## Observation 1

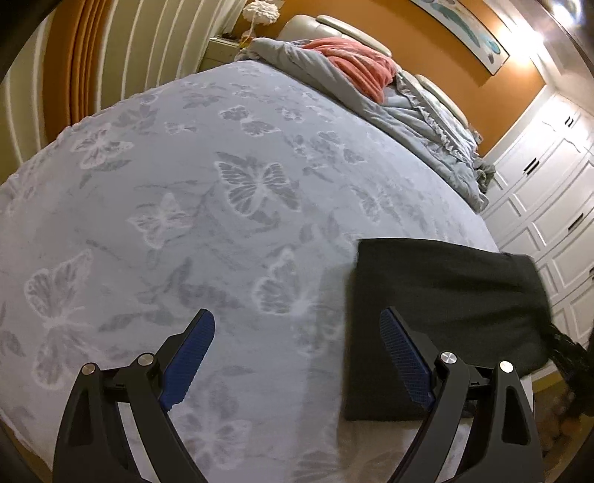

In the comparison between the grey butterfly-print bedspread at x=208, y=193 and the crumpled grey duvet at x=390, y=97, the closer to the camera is the grey butterfly-print bedspread.
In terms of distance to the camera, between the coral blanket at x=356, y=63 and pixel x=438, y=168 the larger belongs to pixel x=438, y=168.
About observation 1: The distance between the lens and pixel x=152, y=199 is 23 cm.
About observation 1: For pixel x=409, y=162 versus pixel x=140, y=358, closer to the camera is pixel x=140, y=358.
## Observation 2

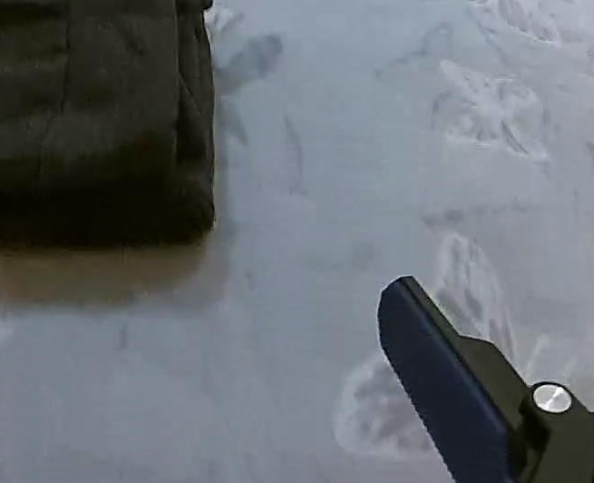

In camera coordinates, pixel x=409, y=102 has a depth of 27 cm.
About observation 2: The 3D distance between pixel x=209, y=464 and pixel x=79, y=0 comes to 20 cm.
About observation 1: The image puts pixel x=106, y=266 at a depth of 17 cm.
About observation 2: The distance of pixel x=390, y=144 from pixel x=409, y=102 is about 3 cm.
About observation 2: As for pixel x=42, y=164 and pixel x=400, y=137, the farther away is pixel x=400, y=137.
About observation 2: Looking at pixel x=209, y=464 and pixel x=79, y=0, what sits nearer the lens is pixel x=209, y=464.
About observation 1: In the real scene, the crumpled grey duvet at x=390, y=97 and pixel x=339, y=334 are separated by 137 cm, point to point.
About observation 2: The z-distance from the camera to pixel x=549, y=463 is 7 cm.
